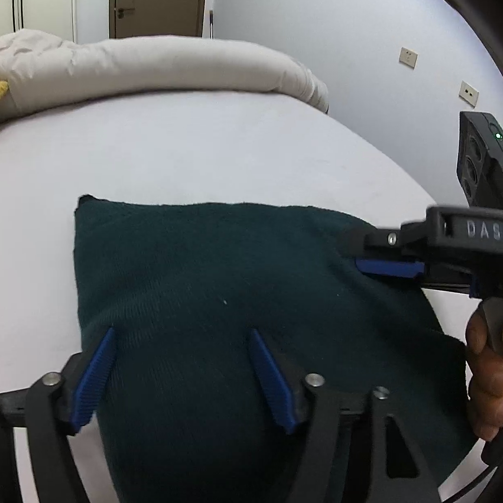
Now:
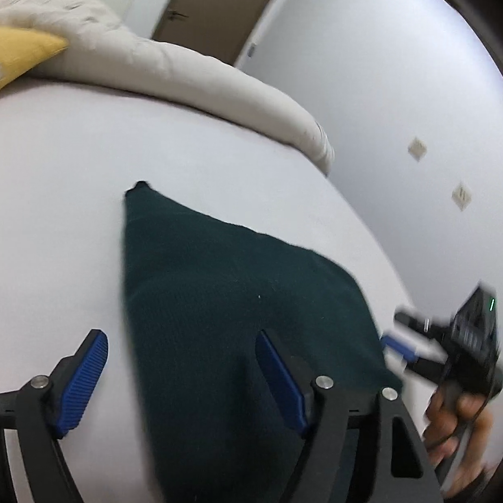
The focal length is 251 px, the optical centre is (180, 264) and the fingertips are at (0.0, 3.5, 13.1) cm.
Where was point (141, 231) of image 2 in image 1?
[90, 253]
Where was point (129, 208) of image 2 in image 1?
[77, 230]
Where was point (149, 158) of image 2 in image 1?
[107, 162]
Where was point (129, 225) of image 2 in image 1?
[76, 251]
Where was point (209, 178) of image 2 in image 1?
[177, 160]
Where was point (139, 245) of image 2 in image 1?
[87, 269]
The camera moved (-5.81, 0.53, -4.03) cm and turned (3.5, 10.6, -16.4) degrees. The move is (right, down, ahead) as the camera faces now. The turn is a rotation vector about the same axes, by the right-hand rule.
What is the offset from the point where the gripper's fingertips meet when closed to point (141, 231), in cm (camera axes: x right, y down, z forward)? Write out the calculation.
Same point in image 1: (90, 253)
Lens distortion: small
With the camera's turn undone = (90, 253) rotated by (-3.5, -10.6, 16.4) degrees = (40, 234)
Shift in x = 40 − 141 = -101 px
Pixels from centre = 40 − 180 = -140 px
Depth = (focal length × move right − pixels from centre × move ahead) / shift = (251 × (-5.81) − (-140) × (-4.03)) / (-101) = (-1458.31 − 564.2) / (-101) = -2022.51 / (-101) = 20.0 cm
Right of the camera = (x − centre x) × depth / focal length = (141 − 180) × 20.0 / 251 = -3.1 cm
Down from the camera = (y − centre y) × depth / focal length = (231 − 264) × 20.0 / 251 = -2.6 cm
From the fingertips = (right, down, depth) − fingertips = (-3.1, -2.6, 20.0) − (0.0, 3.5, 13.1) = (-3.1, -6.1, 6.9) cm
Between the fingers? no
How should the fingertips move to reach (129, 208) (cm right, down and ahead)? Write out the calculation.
Same point in image 1: (77, 230)
Lens distortion: small
With the camera's turn undone = (77, 230) rotated by (-3.5, -10.6, 16.4) degrees = (33, 206)
Shift in x = 33 − 129 = -96 px
Pixels from centre = 33 − 180 = -147 px
Depth = (focal length × move right − pixels from centre × move ahead) / shift = (251 × (-5.81) − (-147) × (-4.03)) / (-96) = (-1458.31 − 592.41) / (-96) = -2050.72 / (-96) = 21.4 cm
Right of the camera ≈ -4.5 cm
Down from the camera ≈ -5.0 cm
From the fingertips = (right, down, depth) − fingertips = (-4.5, -5.0, 21.4) − (0.0, 3.5, 13.1) = (-4.5, -8.5, 8.3) cm
Between the fingers? no
